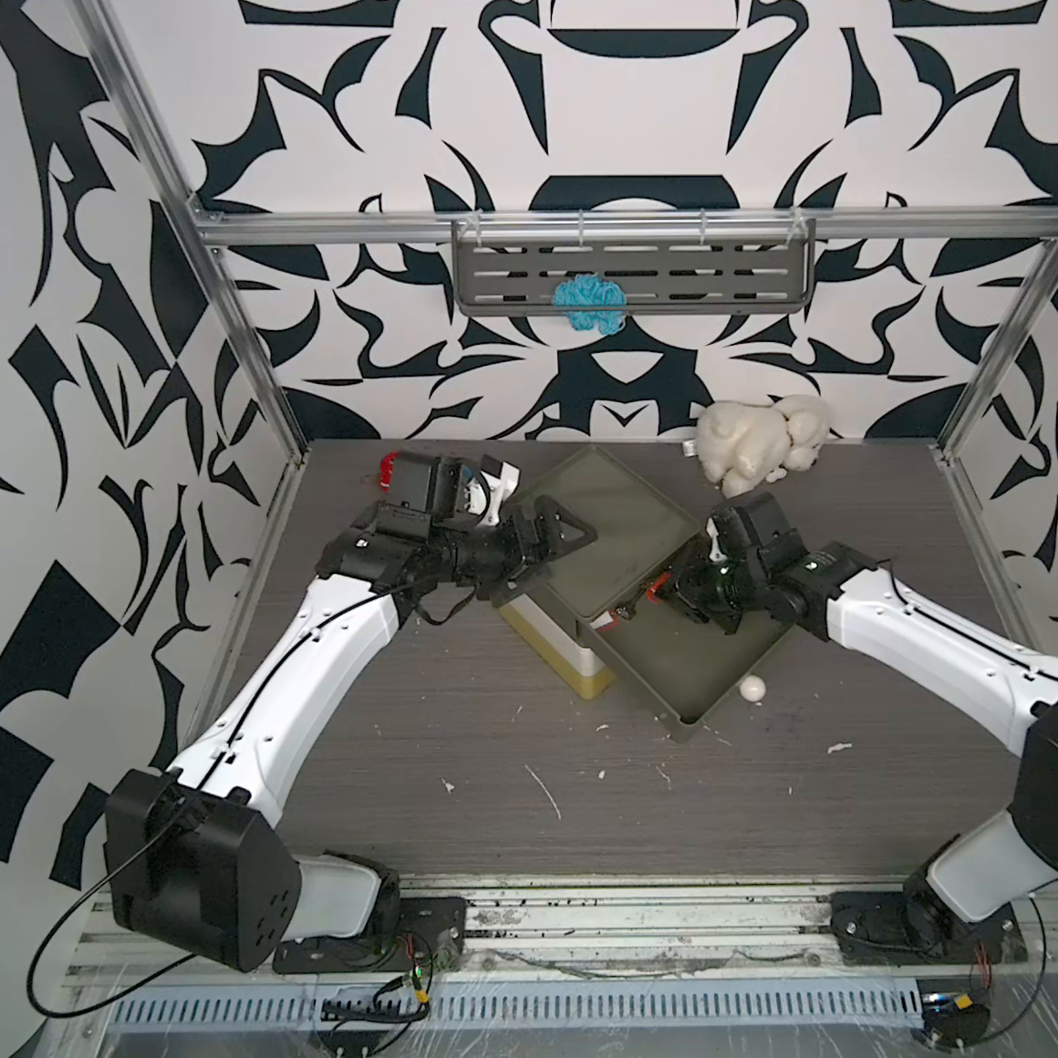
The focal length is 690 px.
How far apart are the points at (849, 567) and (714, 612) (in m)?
0.18
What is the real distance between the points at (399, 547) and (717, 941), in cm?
56.0
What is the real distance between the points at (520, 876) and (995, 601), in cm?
78.6
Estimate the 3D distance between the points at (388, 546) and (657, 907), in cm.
52.1
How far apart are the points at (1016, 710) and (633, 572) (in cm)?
42.3
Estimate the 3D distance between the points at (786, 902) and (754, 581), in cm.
40.0
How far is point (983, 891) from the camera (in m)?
0.60
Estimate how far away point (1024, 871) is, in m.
0.54
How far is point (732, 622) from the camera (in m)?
0.78
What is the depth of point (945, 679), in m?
0.52
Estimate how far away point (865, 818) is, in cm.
83.2
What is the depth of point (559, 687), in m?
0.94
